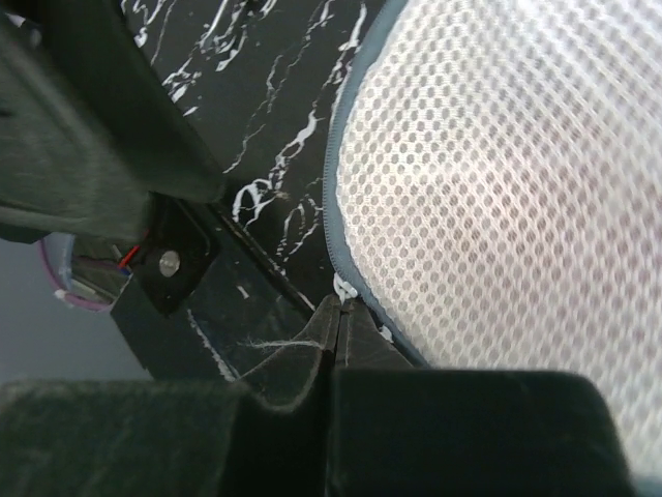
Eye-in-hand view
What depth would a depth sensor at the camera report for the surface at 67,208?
10.4 cm, roughly.
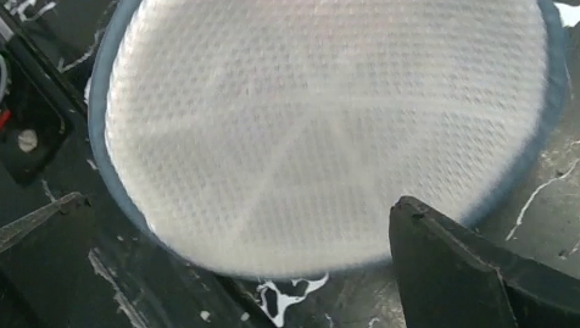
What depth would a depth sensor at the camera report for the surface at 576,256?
27.1 cm, roughly.
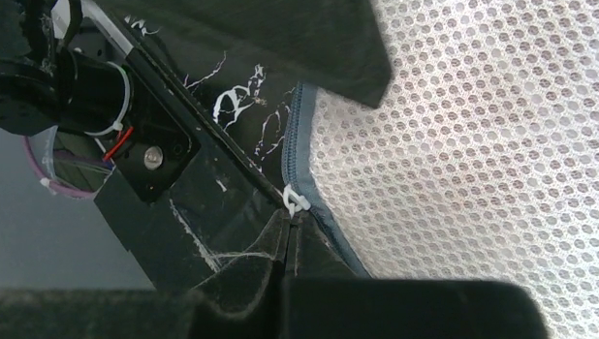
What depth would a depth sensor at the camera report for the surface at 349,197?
13.7 cm, roughly.
